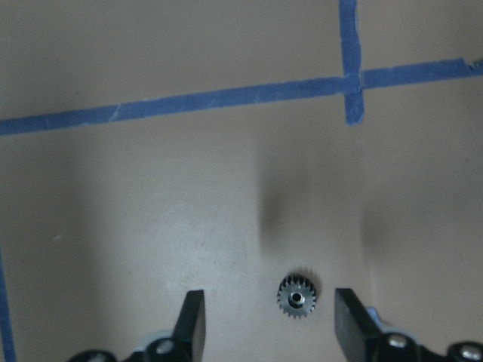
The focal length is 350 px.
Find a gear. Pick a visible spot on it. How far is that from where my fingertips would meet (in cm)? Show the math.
Where the fingertips would meet: pixel (268, 307), depth ~ 16.0 cm
Gear: pixel (297, 293), depth ~ 20.1 cm
Forward = object depth - fingertip depth = 20.1 - 16.0 = 4.1 cm
Right of the fingertips ~ 2.0 cm
Down from the fingertips ~ 0.7 cm
Distance = sqrt(forward**2 + right**2 + down**2) = sqrt(4.1**2 + 2.0**2 + 0.7**2) = 4.6 cm
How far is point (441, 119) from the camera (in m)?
0.182
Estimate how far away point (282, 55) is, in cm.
19.3
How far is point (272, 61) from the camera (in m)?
0.194
